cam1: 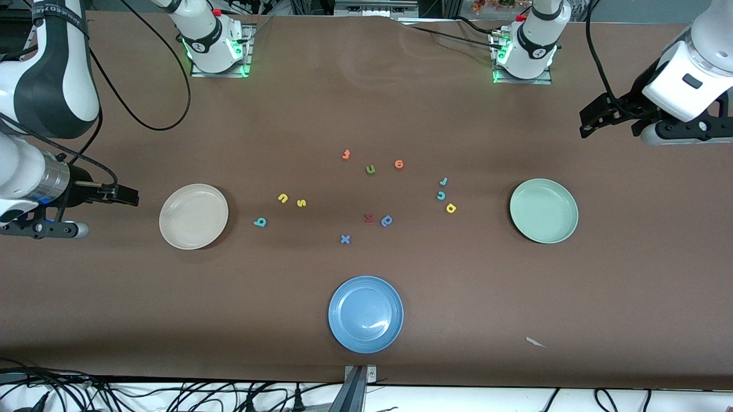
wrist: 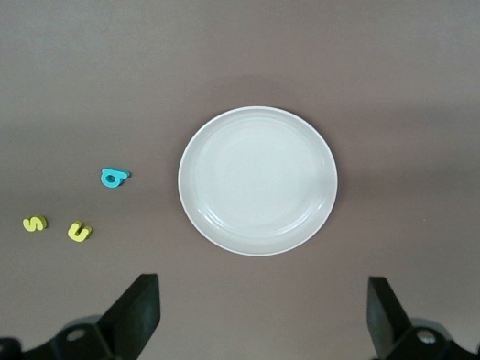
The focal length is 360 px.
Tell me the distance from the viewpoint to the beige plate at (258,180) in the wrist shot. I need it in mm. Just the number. 466
